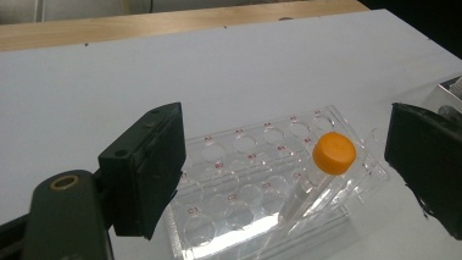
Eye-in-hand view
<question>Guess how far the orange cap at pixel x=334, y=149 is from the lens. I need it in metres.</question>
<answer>0.137</answer>
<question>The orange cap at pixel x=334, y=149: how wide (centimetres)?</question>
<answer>2.0</answer>
